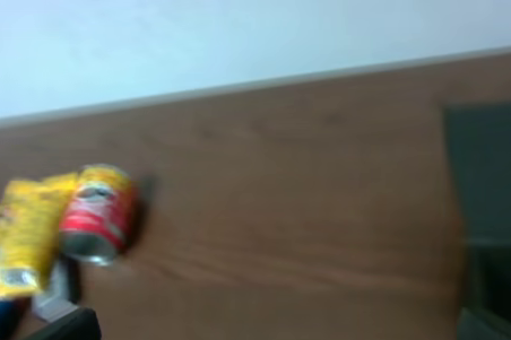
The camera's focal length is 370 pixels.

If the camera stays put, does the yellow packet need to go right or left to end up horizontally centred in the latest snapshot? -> right
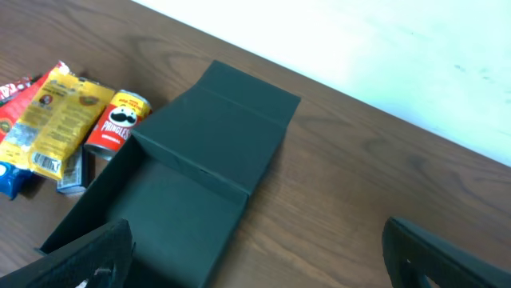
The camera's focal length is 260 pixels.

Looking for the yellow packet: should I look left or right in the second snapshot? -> left
